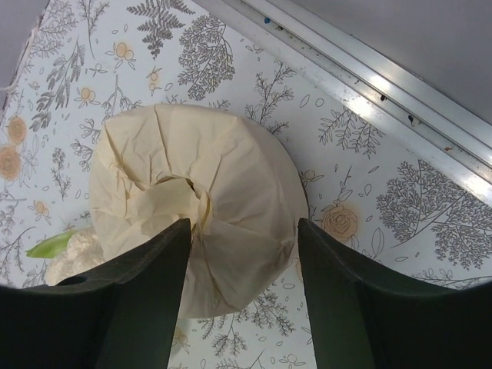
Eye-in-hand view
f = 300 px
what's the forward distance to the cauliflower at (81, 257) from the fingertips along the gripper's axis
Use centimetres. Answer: 1.6 cm
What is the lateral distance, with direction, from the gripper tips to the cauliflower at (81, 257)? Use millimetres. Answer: left by 114 mm
